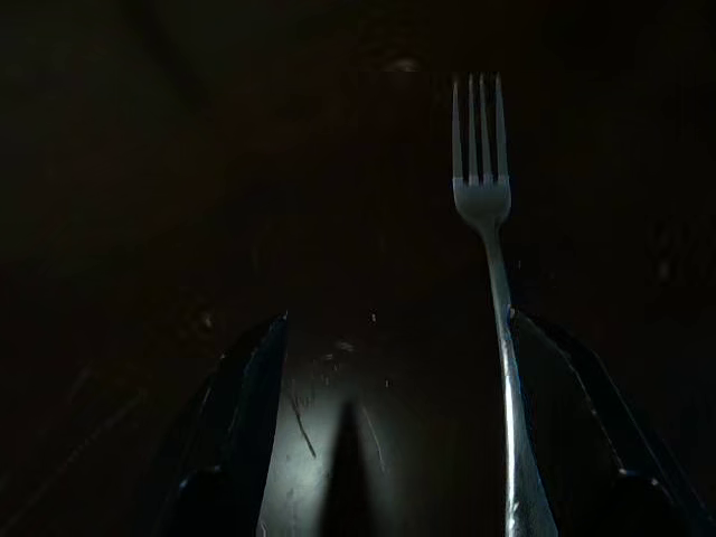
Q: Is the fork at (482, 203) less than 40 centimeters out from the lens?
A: Yes
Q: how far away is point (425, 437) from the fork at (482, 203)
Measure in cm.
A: About 8.5 centimeters
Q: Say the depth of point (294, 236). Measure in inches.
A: About 6.8 inches
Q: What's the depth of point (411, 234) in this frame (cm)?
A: About 16.4 centimeters
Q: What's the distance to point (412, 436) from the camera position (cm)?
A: About 12.9 centimeters
